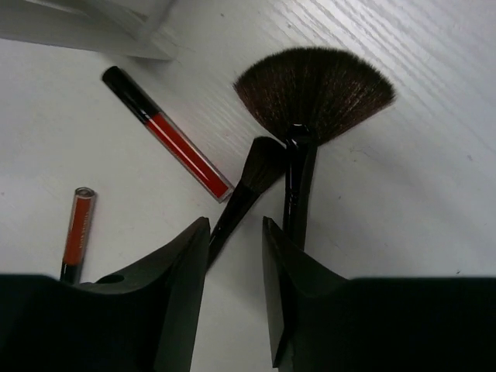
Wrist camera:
3D dist the black cap at pixel (116, 79) to the fan brush at pixel (307, 94):
4 inches
